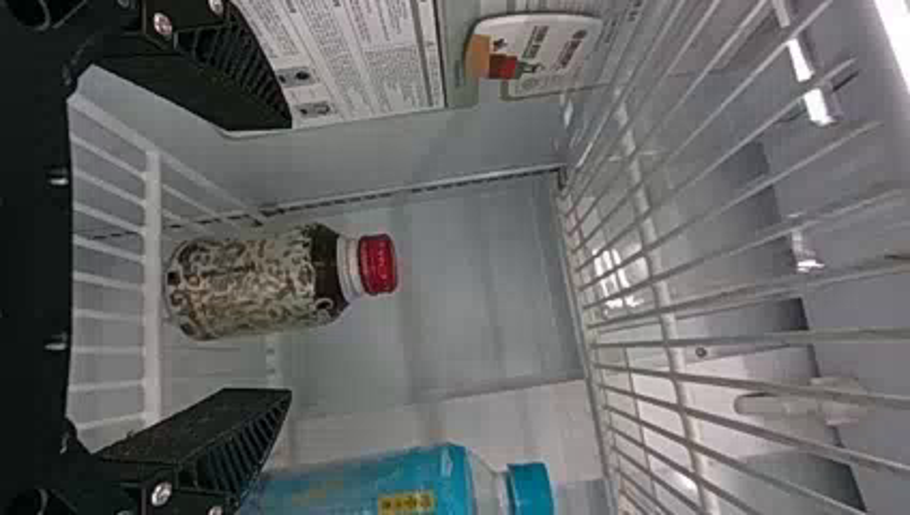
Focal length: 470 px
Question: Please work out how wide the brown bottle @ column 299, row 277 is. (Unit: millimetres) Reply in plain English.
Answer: Width-wise, the brown bottle @ column 299, row 277 comes in at 56 millimeters.

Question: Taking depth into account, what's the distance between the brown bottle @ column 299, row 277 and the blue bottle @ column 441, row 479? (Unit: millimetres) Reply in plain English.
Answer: The distance from the brown bottle @ column 299, row 277 to the blue bottle @ column 441, row 479 is 133 millimeters.

